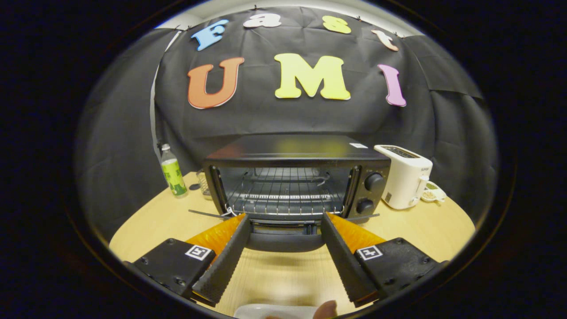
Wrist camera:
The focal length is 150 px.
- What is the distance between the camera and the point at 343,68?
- 20.5 in
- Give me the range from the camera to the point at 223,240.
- 3.6 in
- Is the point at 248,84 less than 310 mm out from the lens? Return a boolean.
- false
